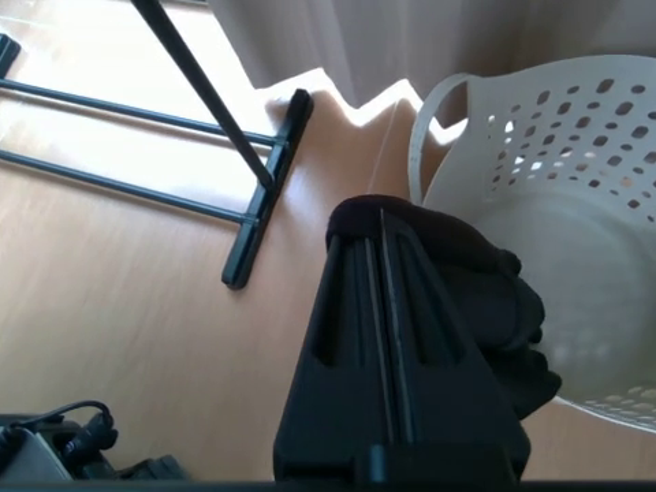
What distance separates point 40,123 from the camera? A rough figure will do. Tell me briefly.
The distance between the lens and point 40,123 is 0.96m.
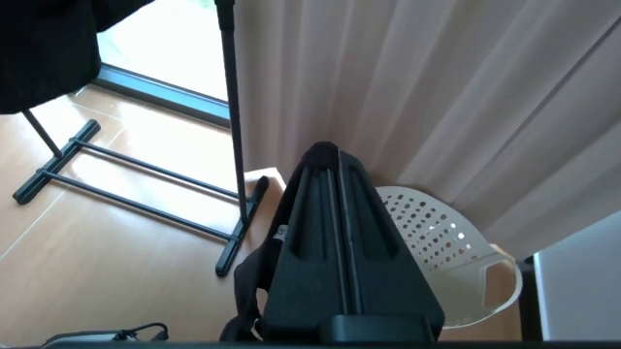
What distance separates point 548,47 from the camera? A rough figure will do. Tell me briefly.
The distance between the lens and point 548,47 is 0.58m.
